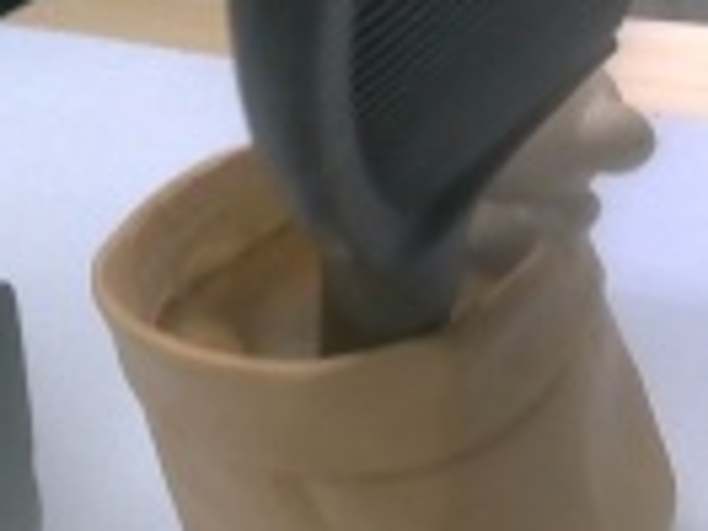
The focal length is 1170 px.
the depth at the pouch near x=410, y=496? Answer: Approx. 159 mm
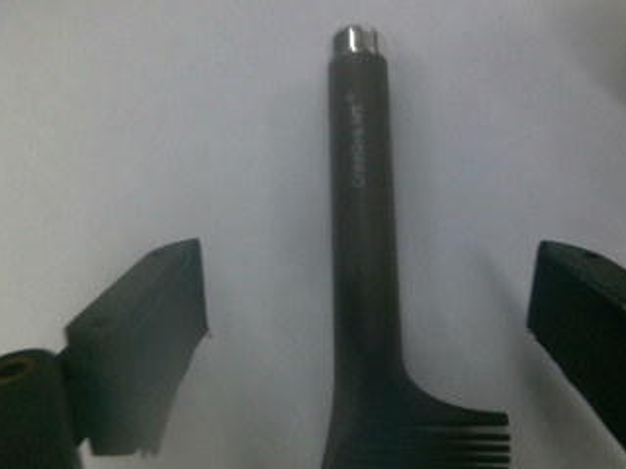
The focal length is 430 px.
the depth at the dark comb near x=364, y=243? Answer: Approx. 95 mm
